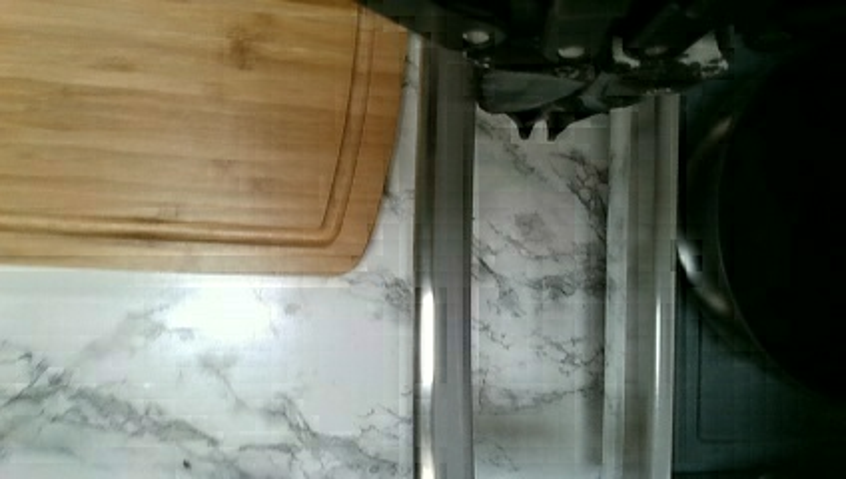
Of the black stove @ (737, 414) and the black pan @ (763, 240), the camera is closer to the black pan.
